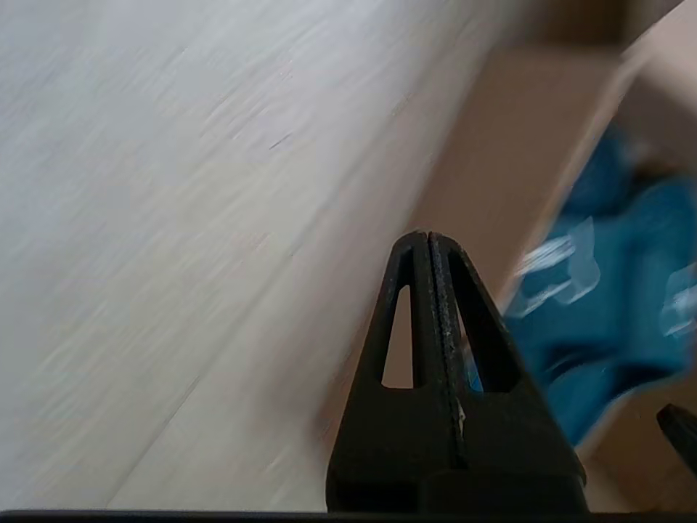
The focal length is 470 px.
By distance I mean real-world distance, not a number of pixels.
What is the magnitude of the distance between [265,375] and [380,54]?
23.5 cm

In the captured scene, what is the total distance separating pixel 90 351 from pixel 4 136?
5.47 inches

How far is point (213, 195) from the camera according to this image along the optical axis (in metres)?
0.293

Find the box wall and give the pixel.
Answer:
(516, 145)

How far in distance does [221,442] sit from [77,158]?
226 mm

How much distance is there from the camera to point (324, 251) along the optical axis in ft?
1.052

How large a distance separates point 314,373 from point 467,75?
0.783ft

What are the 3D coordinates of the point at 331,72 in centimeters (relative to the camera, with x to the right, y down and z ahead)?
(-1.0, -10.9, 27.5)

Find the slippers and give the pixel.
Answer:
(618,290)

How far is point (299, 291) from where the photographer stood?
0.330 meters

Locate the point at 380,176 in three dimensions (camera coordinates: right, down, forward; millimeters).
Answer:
(21, -56, 311)

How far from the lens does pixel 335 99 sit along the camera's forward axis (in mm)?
282

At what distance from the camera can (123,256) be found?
305mm

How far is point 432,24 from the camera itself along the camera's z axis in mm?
281

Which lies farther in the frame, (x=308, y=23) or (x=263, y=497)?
(x=263, y=497)

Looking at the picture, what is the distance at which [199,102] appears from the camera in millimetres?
272

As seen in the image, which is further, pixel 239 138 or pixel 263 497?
pixel 263 497

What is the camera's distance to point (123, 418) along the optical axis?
345 millimetres
